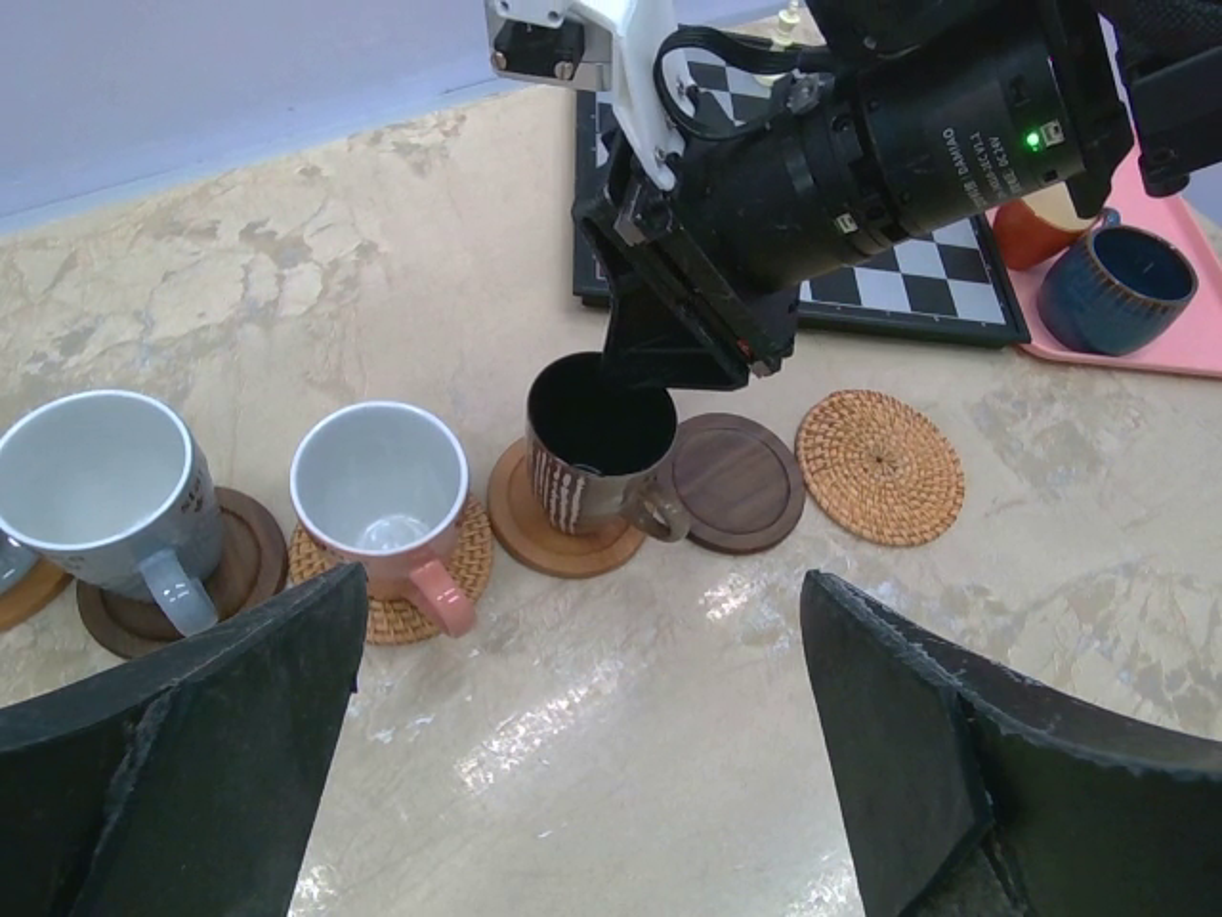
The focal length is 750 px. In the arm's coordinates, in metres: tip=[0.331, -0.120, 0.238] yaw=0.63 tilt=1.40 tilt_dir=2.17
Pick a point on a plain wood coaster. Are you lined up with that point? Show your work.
Plain wood coaster: at (562, 554)
Spot straight below the gripper: (533, 777)
Error right in the image ≈ 0.008 m
Error up in the image ≈ 0.107 m
Image right, in the arm's axes = (cos(yaw), sin(yaw)) = (cos(0.63), sin(0.63)) = (0.808, 0.589)
Image up, in the arm's axes = (-sin(yaw), cos(yaw)) = (-0.589, 0.808)
Move = error right × image right + error up × image up = 0.008 × (0.808, 0.589) + 0.107 × (-0.589, 0.808) = (-0.057, 0.091) m
New position = tip + move = (0.331, -0.120) + (-0.057, 0.091) = (0.274, -0.029) m
Length of the move = √((-0.057)² + 0.091²) = 0.107 m
Lined up (within 0.02 m)? 0.107 ≥ 0.02, so no
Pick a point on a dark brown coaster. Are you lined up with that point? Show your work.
Dark brown coaster: at (134, 629)
Spot straight below the gripper: (533, 777)
Error right in the image ≈ -0.183 m
Error up in the image ≈ 0.057 m
Image right, in the arm's axes = (cos(yaw), sin(yaw)) = (cos(0.63), sin(0.63)) = (0.808, 0.589)
Image up, in the arm's axes = (-sin(yaw), cos(yaw)) = (-0.589, 0.808)
Move = error right × image right + error up × image up = -0.183 × (0.808, 0.589) + 0.057 × (-0.589, 0.808) = (-0.181, -0.062) m
New position = tip + move = (0.331, -0.120) + (-0.181, -0.062) = (0.150, -0.182) m
Length of the move = √((-0.181)² + (-0.062)²) = 0.191 m
Lined up (within 0.02 m)? 0.191 ≥ 0.02, so no
